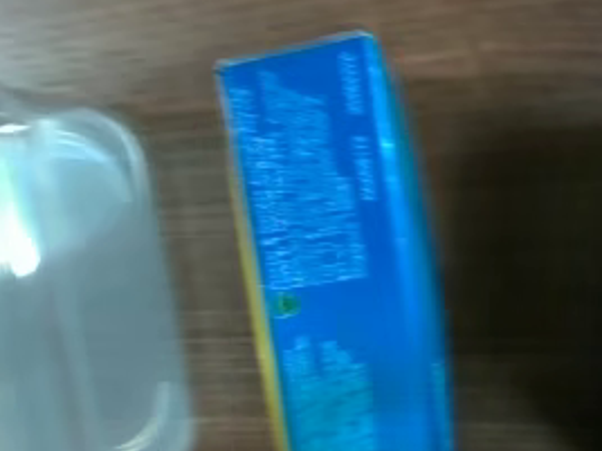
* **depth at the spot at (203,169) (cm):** 21.3
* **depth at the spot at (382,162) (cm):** 12.2
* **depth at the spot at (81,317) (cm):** 22.2
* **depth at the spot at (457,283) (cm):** 20.3
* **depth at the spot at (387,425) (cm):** 12.7
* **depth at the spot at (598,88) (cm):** 19.1
